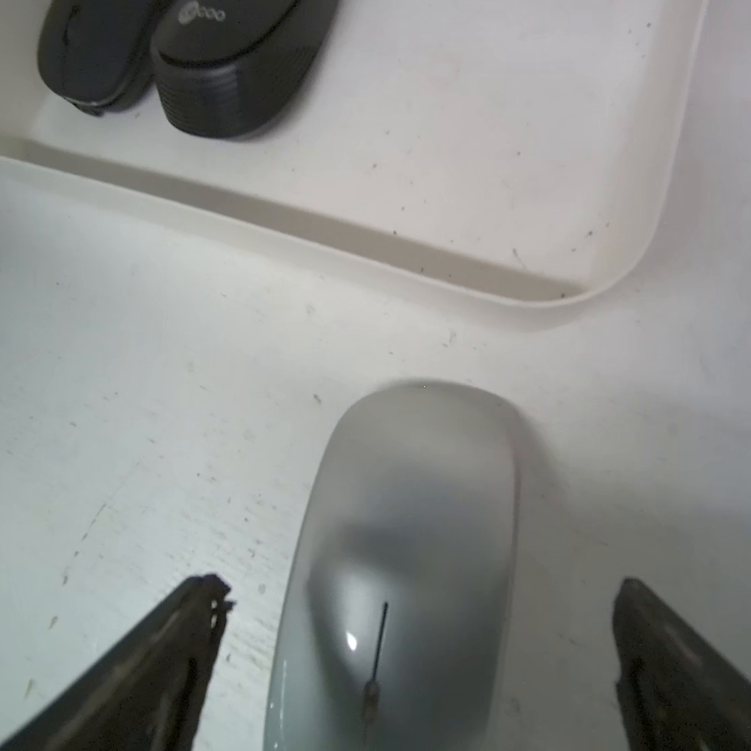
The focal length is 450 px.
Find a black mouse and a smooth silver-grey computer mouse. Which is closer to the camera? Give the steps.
Black mouse: at (244, 27), depth ~ 16.1 cm
Smooth silver-grey computer mouse: at (391, 635), depth ~ 10.4 cm
Comparison: 10.4 < 16.1
Closer to the camera: smooth silver-grey computer mouse
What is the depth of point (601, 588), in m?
0.122
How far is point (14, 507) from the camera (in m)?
0.162
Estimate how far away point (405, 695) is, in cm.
10.2
